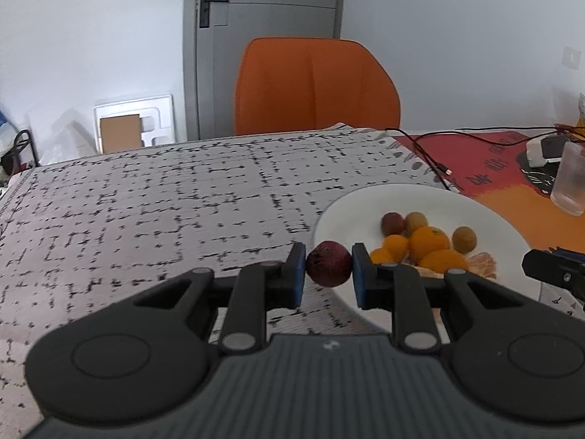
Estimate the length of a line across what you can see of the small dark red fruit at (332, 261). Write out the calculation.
Real span ≈ 2.0 cm
Endpoints: (313, 281), (345, 249)
Apparent span = √((345 − 313)² + (281 − 249)²) = 45 px
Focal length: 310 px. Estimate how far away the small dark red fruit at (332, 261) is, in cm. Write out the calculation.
Distance = focal length × real span ÷ apparent span = 310 × 2.0 ÷ 45 = 13.8 cm
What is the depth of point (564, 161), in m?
0.393
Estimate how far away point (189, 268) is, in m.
0.245
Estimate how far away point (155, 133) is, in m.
1.477
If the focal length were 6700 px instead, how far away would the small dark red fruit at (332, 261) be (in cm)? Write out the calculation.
Distance = focal length × real span ÷ apparent span = 6700 × 2.0 ÷ 45 = 297.8 cm
